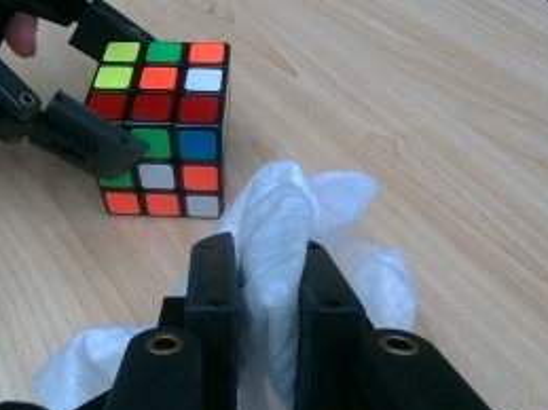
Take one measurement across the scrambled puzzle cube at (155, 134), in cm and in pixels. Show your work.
Physical span ≈ 7.4 cm
Endpoints: (153, 213), (158, 42)
Span in the image = √((158 - 153)² + (213 - 42)²) = 171 px
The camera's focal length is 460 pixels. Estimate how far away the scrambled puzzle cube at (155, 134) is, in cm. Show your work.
Depth = focal length · physical span / span in the image = 460 · 7.4 / 171 = 19.9 cm
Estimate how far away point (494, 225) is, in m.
0.209
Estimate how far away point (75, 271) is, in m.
0.203
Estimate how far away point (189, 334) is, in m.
0.073
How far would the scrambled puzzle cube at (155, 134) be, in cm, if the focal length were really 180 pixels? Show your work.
Depth = focal length · physical span / span in the image = 180 · 7.4 / 171 = 7.8 cm
